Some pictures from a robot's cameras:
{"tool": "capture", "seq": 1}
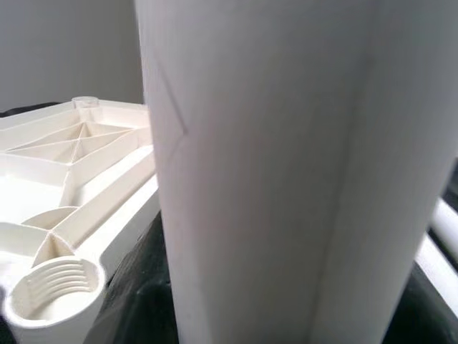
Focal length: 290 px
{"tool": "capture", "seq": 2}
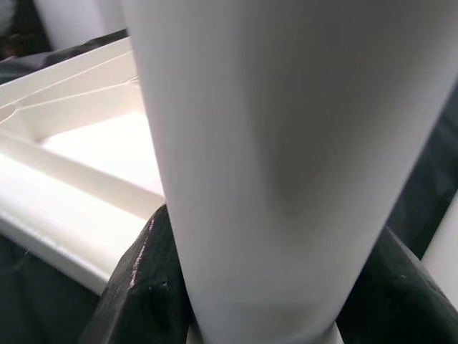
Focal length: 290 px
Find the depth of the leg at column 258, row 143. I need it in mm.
About 49 mm.
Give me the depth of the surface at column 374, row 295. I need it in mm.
That's 59 mm.
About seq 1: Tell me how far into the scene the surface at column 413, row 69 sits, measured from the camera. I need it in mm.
43 mm or so.
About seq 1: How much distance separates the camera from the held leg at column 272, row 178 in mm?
Roughly 48 mm from the viewpoint.
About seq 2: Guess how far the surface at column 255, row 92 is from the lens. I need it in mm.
That's 45 mm.
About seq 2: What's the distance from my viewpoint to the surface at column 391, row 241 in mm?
Roughly 61 mm.
